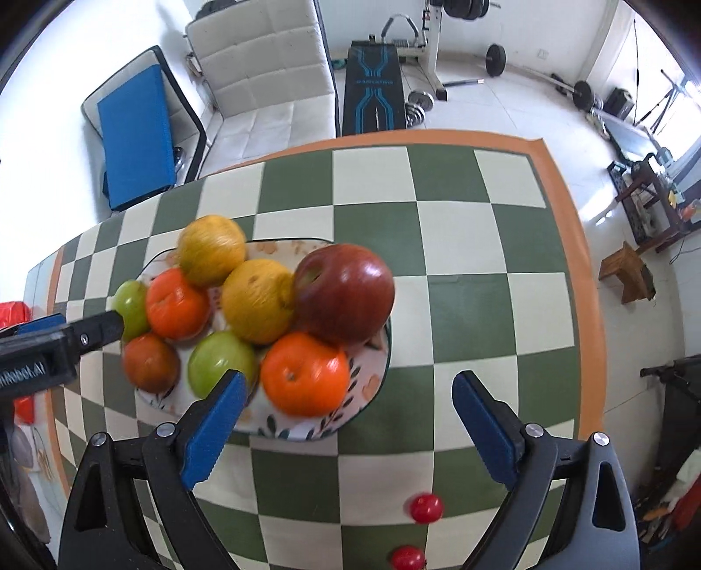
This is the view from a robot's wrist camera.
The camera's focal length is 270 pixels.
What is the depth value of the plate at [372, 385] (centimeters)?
18.5
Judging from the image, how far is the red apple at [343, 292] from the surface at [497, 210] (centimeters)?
19.7
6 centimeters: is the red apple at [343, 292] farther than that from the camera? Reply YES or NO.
YES
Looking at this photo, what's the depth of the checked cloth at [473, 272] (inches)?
8.8
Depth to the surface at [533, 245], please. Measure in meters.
0.222
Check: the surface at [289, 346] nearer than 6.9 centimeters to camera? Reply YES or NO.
NO
